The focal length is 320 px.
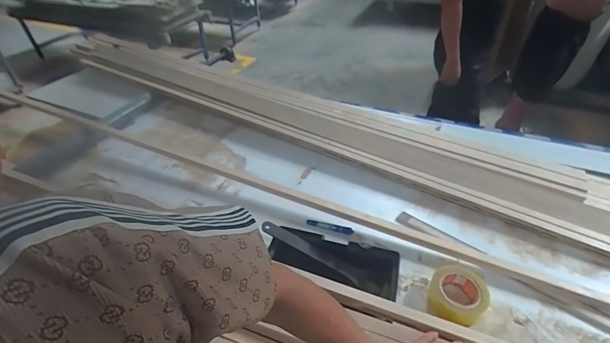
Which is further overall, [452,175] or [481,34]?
[481,34]

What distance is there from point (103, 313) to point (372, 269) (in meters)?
0.66

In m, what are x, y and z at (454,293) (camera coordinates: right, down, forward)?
(0.358, 0.291, 0.767)

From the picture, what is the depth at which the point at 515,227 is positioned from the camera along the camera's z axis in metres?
0.89

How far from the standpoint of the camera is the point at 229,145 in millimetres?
1285

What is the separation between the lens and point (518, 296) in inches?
29.39

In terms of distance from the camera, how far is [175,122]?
4.717 ft

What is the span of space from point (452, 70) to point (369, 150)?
77.6 cm

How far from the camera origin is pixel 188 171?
1130 mm

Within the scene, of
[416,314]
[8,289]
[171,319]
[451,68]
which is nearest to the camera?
[8,289]

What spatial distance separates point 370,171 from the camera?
1065 mm

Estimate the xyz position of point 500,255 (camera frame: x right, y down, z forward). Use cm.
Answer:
(50.8, 21.7, 83.4)

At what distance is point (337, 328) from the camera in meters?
0.44

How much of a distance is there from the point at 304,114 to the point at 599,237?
37.64 inches

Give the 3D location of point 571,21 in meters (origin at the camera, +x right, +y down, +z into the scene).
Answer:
(1.495, -0.845, 1.804)

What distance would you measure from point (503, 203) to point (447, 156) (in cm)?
22.0

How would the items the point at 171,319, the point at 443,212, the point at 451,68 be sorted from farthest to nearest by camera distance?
the point at 451,68 → the point at 443,212 → the point at 171,319

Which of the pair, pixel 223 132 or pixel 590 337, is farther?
pixel 223 132

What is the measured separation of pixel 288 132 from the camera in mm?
1222

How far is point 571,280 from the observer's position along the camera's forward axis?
77.2 centimetres

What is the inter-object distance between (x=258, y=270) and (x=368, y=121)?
0.97m

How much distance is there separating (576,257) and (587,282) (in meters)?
0.07

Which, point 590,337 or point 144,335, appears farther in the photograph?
point 590,337
